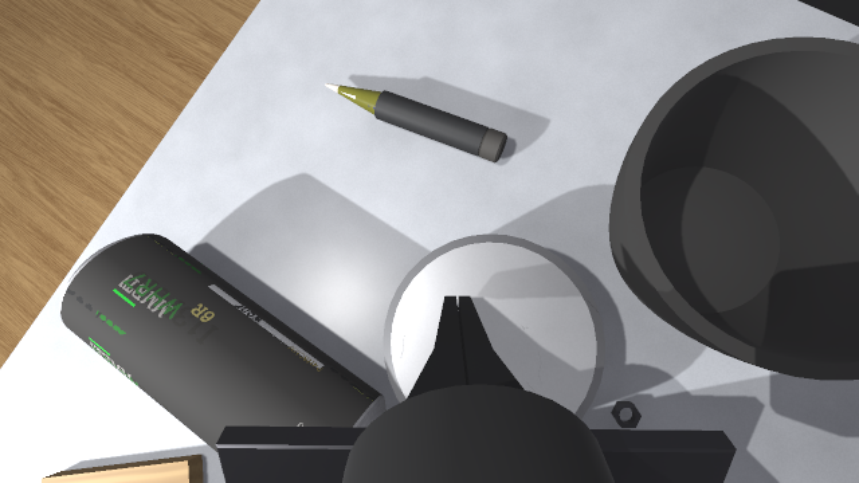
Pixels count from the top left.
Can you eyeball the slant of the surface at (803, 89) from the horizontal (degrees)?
83
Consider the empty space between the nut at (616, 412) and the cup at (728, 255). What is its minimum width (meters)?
0.038
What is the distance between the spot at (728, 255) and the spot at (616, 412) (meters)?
0.081
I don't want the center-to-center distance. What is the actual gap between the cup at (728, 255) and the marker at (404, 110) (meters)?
0.053
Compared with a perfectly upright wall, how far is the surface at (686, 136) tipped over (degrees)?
12
